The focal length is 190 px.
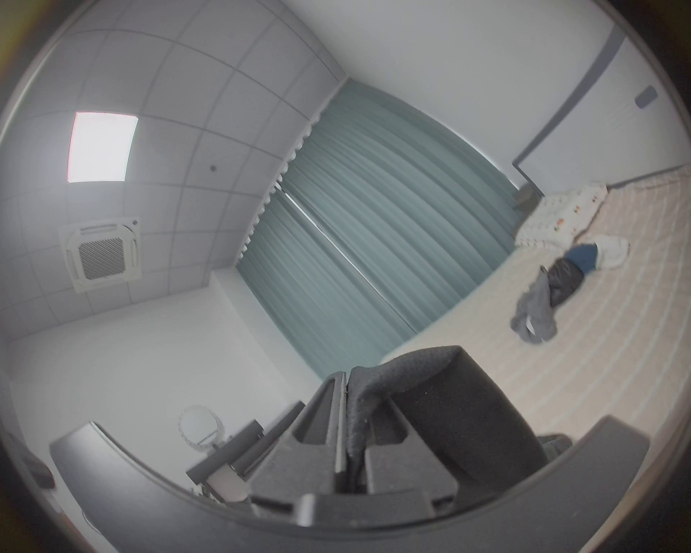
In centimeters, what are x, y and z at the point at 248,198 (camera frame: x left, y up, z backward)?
(129.4, 105.3, -219.4)

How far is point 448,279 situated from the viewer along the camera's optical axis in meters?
1.625

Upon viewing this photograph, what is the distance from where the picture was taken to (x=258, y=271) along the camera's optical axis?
9.036ft

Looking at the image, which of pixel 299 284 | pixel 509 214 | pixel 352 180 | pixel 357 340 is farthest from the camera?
pixel 299 284

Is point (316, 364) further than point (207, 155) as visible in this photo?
Yes

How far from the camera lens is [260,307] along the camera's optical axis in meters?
2.817

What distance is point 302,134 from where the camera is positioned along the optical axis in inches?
76.94

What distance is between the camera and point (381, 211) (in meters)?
1.795

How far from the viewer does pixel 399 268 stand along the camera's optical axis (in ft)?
5.970

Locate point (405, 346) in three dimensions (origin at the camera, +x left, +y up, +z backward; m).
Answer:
(-0.528, -0.606, -1.520)

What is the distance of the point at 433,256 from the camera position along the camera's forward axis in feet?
5.433

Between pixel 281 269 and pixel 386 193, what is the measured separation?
1.679 meters

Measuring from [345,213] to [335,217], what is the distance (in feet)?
0.416

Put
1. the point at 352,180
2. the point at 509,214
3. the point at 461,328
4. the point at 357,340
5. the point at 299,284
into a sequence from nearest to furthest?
the point at 461,328 < the point at 509,214 < the point at 352,180 < the point at 357,340 < the point at 299,284

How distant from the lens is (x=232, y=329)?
256.2 cm

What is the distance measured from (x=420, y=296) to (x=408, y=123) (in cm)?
176.7

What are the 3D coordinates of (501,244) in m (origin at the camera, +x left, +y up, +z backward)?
(-1.413, 0.297, -1.354)

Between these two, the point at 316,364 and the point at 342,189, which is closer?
the point at 342,189

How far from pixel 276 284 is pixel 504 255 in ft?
9.055

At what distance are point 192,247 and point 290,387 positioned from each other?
230.0cm

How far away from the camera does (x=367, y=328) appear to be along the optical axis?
208.9 centimetres

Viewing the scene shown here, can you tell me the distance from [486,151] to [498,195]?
0.402 m

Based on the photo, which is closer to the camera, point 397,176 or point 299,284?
point 397,176
